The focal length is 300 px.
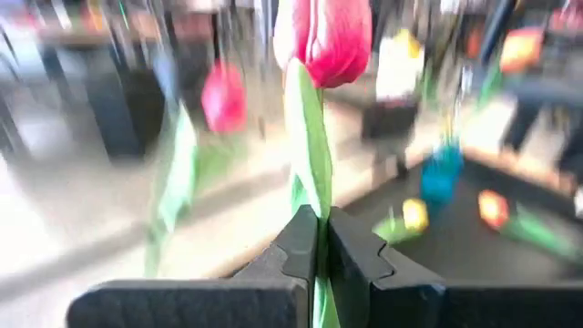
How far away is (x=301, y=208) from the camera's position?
0.336 ft

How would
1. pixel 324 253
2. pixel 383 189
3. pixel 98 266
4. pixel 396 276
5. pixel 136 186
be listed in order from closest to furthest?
1. pixel 396 276
2. pixel 324 253
3. pixel 383 189
4. pixel 98 266
5. pixel 136 186

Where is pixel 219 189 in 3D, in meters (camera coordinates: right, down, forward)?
(-0.489, 0.151, 1.925)

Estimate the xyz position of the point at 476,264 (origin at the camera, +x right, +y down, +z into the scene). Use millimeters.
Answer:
(287, 154, 459)

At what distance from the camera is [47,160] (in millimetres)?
2085

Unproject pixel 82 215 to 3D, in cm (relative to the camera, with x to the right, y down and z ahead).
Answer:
(-120.5, 27.7, 166.3)

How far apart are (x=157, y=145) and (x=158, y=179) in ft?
1.622

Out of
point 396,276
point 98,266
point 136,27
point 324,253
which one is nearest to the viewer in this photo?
point 396,276

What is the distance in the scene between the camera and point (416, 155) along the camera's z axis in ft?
2.338

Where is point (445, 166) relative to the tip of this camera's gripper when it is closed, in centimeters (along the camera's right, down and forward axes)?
(29.1, -2.0, 47.4)

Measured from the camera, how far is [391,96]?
2413 mm

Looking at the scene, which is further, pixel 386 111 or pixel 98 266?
pixel 386 111

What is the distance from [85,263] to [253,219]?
84.5 centimetres

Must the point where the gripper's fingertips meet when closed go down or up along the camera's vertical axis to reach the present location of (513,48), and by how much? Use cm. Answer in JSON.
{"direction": "up", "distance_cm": 18.8}

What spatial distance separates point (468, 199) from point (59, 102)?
9.373ft

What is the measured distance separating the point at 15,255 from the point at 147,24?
1.764 m

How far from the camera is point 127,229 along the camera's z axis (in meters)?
1.598

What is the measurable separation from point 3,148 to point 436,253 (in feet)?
9.585

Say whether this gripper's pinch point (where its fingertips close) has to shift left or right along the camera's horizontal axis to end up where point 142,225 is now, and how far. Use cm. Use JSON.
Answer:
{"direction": "left", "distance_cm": 85.2}

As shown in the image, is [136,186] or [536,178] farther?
[136,186]

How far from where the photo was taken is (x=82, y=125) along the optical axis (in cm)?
254.8

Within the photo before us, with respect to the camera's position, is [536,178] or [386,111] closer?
[536,178]

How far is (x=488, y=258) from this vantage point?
47.1 centimetres

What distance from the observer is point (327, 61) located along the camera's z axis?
4.10 inches

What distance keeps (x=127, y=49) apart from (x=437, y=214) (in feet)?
8.796

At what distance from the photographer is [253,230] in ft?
5.389

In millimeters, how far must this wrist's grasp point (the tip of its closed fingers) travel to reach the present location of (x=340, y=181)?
1989
